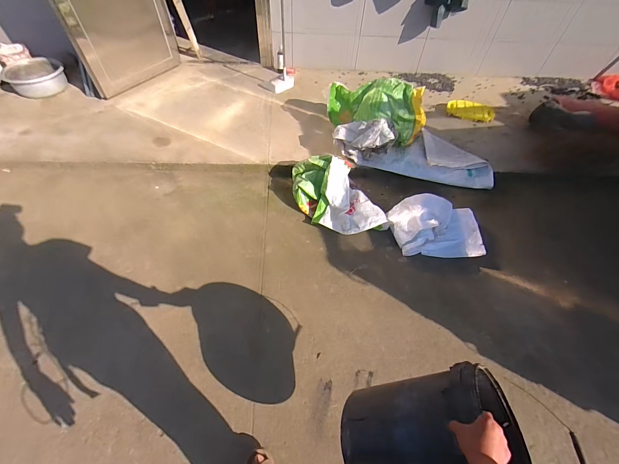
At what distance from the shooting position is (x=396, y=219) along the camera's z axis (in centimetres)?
168.7

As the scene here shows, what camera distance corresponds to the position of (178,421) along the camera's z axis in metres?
1.138

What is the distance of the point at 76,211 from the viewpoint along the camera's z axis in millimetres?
1692

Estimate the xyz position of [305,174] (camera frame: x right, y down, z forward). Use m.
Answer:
(-0.022, -0.347, 1.766)

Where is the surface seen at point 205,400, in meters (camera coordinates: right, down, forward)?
(-0.417, 0.673, 1.175)

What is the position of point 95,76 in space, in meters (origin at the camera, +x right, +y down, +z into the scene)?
(-1.544, -1.123, 2.122)

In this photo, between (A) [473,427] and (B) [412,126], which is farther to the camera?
(B) [412,126]

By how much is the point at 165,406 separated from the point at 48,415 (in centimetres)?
41.6

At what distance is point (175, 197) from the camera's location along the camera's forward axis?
1.805m

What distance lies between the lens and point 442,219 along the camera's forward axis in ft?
5.480

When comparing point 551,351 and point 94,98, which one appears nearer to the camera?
point 551,351

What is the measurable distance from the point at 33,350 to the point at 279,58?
255.6cm

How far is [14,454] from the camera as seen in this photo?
1.036m

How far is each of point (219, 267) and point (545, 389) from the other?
5.171 feet

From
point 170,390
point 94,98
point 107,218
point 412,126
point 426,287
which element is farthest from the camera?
point 94,98

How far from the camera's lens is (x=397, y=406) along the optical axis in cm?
70.8

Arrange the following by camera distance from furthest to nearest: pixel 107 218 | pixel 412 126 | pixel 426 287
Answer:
1. pixel 412 126
2. pixel 107 218
3. pixel 426 287

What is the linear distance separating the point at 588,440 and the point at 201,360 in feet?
5.177

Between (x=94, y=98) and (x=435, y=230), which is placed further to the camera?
(x=94, y=98)

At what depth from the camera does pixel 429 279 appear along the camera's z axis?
5.008ft

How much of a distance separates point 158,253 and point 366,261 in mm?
1108

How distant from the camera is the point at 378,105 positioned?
195.3 cm

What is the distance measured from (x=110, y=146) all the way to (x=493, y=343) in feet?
8.314
